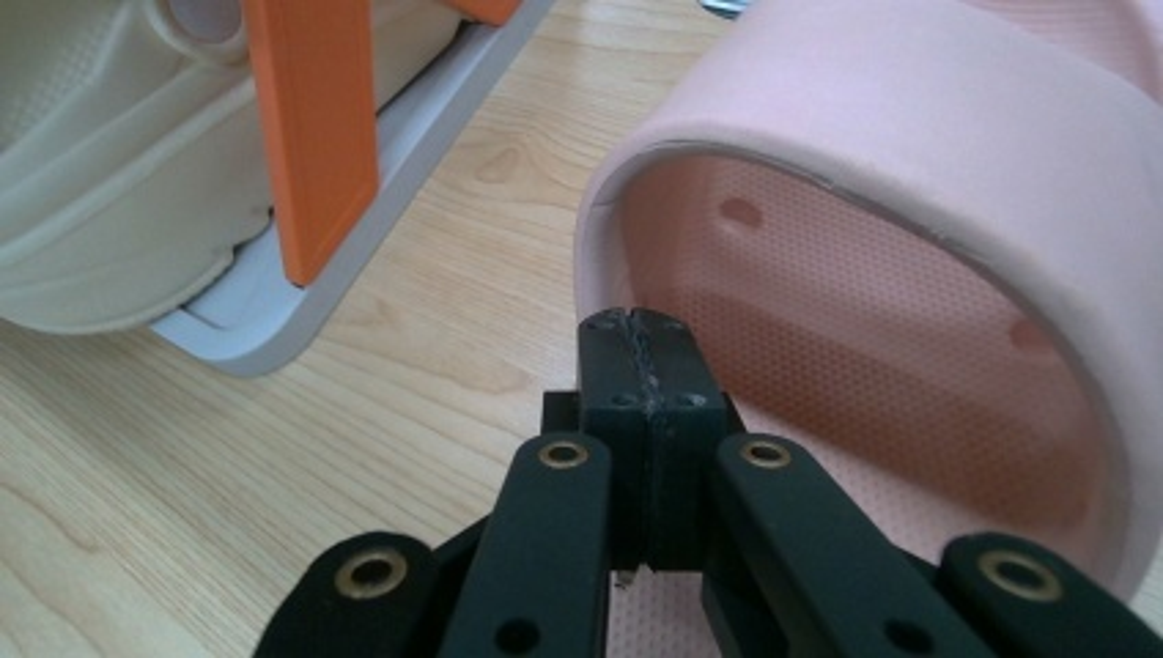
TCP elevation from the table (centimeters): 3.8
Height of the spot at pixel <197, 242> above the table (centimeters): 2.6
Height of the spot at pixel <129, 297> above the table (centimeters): 2.6
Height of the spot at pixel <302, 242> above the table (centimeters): 2.4
